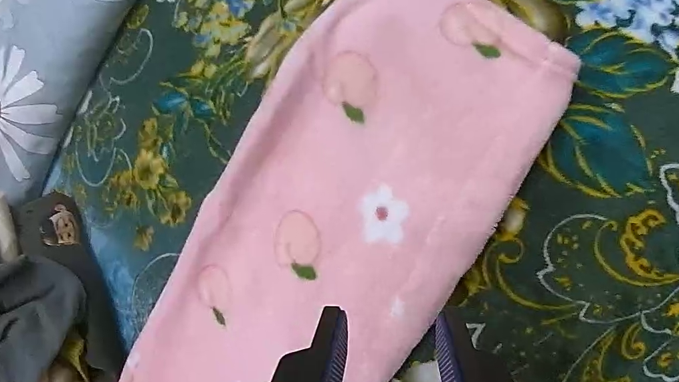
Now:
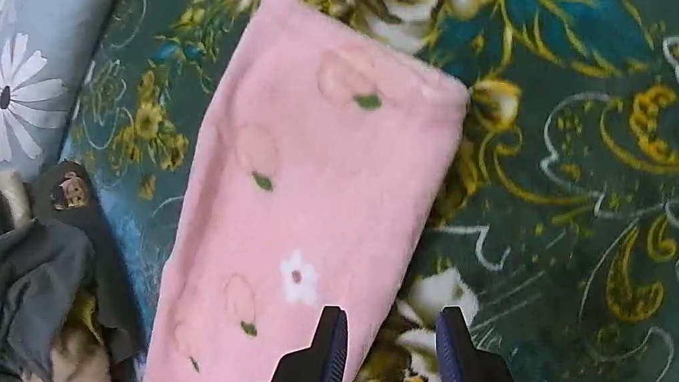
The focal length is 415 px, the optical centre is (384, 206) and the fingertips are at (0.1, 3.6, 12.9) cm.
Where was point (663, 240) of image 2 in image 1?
[635, 342]
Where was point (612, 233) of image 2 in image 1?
[592, 335]
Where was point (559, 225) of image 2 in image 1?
[547, 327]
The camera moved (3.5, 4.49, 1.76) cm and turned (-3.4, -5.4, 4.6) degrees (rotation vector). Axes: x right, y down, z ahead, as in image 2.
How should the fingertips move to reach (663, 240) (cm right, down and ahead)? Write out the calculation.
Match in image 1: (635, 342)
Lens distortion: too large to triangulate
Depth by eye ≈ 20.5 cm
Right of the camera ≈ 16.5 cm
Down from the camera ≈ 2.0 cm
From the fingertips = (right, down, depth) - fingertips = (16.5, 2.0, 20.5) - (0.1, 3.6, 12.9) = (16.4, -1.6, 7.6) cm
Between the fingers? no
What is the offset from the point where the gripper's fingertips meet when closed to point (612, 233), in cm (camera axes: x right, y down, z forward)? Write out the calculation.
Match in image 1: (592, 335)
Lens distortion: too large to triangulate
Depth by eye ≈ 21.7 cm
Right of the camera ≈ 13.4 cm
Down from the camera ≈ 1.6 cm
From the fingertips = (right, down, depth) - fingertips = (13.4, 1.6, 21.7) - (0.1, 3.6, 12.9) = (13.3, -2.0, 8.8) cm
Between the fingers? no
